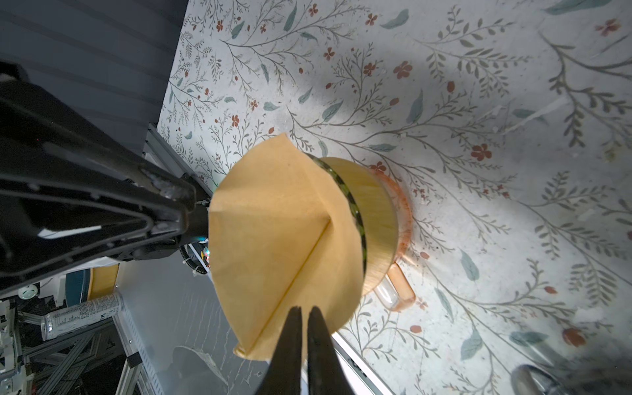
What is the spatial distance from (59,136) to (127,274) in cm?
69.3

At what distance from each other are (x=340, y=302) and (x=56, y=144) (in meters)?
0.14

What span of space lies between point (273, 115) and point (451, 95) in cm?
21.7

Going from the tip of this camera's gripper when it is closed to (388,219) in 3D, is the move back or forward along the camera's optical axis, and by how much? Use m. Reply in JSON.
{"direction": "forward", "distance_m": 0.047}

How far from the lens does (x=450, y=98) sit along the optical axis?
204mm

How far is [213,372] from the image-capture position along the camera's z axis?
40.0 cm

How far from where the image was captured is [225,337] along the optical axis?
1.257ft

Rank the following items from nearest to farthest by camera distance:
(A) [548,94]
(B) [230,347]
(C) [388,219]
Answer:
(C) [388,219], (A) [548,94], (B) [230,347]

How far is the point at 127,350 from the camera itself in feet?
2.03

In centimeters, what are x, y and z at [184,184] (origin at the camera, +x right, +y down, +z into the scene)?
(-6.0, -0.4, 11.1)

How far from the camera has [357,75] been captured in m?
0.25

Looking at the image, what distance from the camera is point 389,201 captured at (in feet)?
0.47

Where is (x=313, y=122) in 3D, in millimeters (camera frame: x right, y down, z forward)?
(11, -84, 284)

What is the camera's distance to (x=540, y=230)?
0.17 metres

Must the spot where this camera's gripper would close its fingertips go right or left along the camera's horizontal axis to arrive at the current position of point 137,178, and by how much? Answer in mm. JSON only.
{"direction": "left", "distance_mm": 76}

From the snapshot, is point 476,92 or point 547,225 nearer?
point 547,225

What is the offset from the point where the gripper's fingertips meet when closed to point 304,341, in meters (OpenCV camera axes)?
(0.001, 0.009, 0.000)

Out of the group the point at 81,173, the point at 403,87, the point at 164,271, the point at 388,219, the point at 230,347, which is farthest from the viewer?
the point at 164,271

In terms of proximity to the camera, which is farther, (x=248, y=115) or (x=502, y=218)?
(x=248, y=115)

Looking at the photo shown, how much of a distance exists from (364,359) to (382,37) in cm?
33.4

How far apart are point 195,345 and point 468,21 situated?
0.60 m

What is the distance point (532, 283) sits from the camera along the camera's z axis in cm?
17.6

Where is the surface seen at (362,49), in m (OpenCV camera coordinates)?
(0.065, -0.150, 0.249)

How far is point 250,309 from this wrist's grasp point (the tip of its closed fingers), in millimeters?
40

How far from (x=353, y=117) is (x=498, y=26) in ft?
0.45

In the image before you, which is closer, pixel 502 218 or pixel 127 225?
pixel 127 225

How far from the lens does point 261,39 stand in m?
0.33
